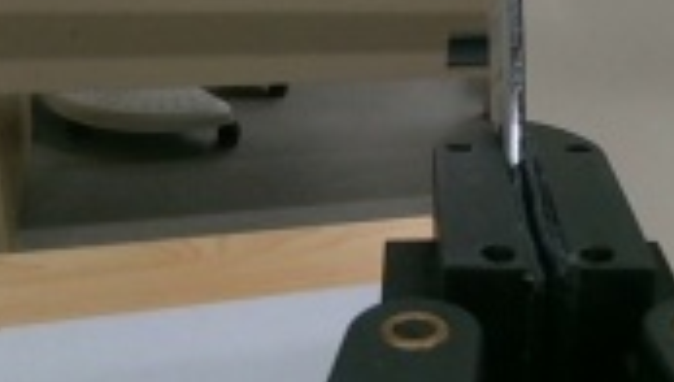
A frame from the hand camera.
Prompt: Say how far the point at (x=344, y=25) is from the point at (x=340, y=208). Answer in m. Return JSON.
Response: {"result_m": 0.44}

Prompt: Say how far the point at (x=395, y=325) is from the point at (x=29, y=33). Answer in m. Return JSON.
Response: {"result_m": 1.38}

Prompt: Say how far the point at (x=372, y=290) is from the point at (x=99, y=239). Answer in m. Return JSON.
Response: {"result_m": 1.26}

Prompt: I'd like the distance from the camera to the point at (x=340, y=208). Answer in m. Return JSON.
Response: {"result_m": 1.75}

Prompt: From the camera, how far is the point at (x=99, y=239)? Answer in m. Return JSON.
Response: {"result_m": 1.61}

